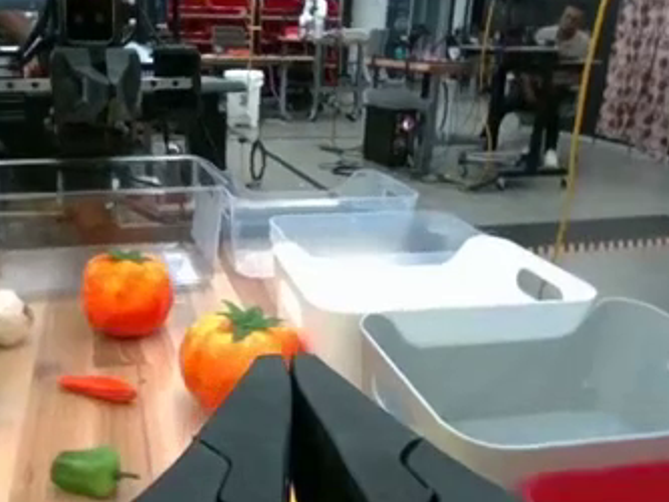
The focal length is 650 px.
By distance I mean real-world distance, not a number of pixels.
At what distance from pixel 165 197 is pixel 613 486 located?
16.04 inches

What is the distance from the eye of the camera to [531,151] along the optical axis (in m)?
4.913

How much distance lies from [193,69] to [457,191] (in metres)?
4.048

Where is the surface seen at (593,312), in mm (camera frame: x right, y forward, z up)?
(163, 450, -40)

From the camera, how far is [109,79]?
51.2 centimetres

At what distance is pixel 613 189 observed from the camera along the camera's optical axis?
16.042 ft

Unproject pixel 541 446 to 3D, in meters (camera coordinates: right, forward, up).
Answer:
(0.083, 0.280, -0.080)

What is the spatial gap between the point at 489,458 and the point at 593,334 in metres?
0.208

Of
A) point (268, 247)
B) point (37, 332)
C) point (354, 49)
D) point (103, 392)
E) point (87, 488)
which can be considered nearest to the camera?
point (87, 488)

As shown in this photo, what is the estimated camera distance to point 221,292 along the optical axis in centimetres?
58.5

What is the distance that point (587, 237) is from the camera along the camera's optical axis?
12.491 ft

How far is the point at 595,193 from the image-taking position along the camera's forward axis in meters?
4.793

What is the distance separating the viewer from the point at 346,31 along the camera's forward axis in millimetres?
4944

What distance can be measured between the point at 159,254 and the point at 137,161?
15.7 centimetres

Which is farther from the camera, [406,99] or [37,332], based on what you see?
[406,99]

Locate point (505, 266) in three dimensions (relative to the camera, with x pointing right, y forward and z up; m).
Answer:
(0.132, 0.547, -0.013)

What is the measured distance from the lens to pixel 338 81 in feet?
16.304

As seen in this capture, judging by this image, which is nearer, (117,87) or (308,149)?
(117,87)

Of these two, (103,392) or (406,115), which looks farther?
(406,115)

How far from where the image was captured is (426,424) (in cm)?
30.1

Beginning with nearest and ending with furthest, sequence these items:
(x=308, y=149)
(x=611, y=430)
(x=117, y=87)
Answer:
(x=611, y=430) → (x=117, y=87) → (x=308, y=149)

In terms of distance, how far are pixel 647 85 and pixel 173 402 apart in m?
5.919

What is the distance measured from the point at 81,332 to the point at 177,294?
0.106 meters
